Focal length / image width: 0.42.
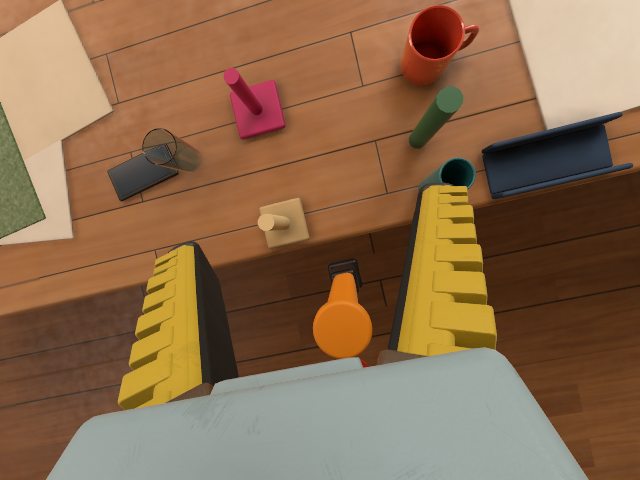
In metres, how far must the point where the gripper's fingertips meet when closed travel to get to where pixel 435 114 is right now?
0.365

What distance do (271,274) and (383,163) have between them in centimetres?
96.9

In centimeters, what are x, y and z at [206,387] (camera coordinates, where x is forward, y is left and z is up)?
(6.4, 2.6, -3.3)

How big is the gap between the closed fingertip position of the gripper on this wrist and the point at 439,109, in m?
0.351

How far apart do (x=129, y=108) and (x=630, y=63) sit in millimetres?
987

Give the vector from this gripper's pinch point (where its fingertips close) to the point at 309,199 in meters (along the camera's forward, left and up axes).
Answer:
(0.453, 0.017, 0.084)

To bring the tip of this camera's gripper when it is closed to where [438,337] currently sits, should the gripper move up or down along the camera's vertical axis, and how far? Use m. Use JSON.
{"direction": "down", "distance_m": 0.022}

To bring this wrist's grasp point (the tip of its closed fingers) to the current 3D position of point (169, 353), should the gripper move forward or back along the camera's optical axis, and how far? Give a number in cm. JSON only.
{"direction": "back", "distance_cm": 6.3}

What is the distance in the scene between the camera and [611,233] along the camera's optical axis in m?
1.254

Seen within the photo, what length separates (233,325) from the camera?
4.734 ft

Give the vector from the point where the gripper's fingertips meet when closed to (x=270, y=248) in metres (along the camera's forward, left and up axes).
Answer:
(0.460, 0.099, -0.018)

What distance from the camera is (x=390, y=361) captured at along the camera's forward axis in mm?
58

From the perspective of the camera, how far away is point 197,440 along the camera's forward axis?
45mm

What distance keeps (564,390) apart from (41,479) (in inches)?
108.80

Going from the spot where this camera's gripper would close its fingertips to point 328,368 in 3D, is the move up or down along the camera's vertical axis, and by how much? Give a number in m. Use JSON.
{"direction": "down", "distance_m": 0.026}

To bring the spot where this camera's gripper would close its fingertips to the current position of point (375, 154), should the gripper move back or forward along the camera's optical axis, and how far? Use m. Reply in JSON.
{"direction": "forward", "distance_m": 0.436}

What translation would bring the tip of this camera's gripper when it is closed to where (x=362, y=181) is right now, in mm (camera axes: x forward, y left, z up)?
(441, -91, 119)

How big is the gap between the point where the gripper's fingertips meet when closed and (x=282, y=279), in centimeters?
129.4

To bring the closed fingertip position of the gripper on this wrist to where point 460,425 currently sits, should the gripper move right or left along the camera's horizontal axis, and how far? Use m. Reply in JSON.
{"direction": "right", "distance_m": 0.024}

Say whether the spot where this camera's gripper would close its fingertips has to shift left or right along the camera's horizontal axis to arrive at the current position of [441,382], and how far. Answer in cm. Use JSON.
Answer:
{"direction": "right", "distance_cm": 2.3}
